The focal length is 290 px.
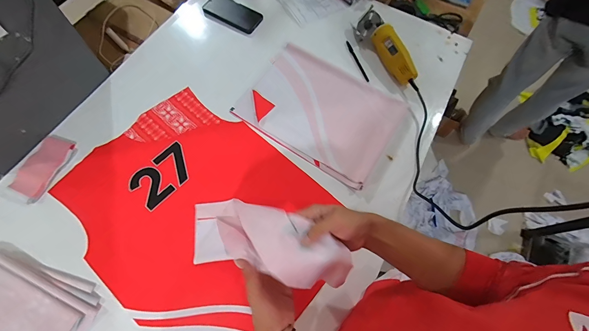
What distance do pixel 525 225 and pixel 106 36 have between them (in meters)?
1.946

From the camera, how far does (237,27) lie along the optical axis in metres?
0.819

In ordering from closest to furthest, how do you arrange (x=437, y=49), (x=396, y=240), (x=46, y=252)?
(x=396, y=240)
(x=46, y=252)
(x=437, y=49)

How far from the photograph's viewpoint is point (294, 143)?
67.9 cm

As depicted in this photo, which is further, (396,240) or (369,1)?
(369,1)

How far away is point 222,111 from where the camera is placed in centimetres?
71.3

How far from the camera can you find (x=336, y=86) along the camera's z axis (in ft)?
2.367

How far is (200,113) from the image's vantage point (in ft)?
2.312

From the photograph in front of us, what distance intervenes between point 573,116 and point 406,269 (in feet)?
5.656

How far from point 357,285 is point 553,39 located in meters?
1.098

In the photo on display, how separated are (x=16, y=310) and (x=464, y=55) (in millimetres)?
1152

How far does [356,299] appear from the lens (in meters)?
0.564

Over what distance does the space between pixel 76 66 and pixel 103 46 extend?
35.2cm

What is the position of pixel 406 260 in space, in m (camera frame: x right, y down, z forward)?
(0.170, 0.144, 0.436)

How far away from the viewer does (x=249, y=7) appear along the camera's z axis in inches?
34.12

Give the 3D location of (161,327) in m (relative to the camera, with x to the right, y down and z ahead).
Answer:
(-0.243, 0.296, 0.523)

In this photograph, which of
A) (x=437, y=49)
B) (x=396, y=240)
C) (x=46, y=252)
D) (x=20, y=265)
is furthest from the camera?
(x=437, y=49)

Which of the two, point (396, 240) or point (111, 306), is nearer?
point (396, 240)

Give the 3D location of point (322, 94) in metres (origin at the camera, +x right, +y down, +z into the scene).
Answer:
(0.070, -0.176, 0.708)

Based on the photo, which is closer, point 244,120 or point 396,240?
point 396,240

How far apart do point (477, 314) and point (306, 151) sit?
18.17 inches

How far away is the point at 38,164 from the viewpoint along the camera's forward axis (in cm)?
60.4

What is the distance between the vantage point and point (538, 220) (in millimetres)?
1416
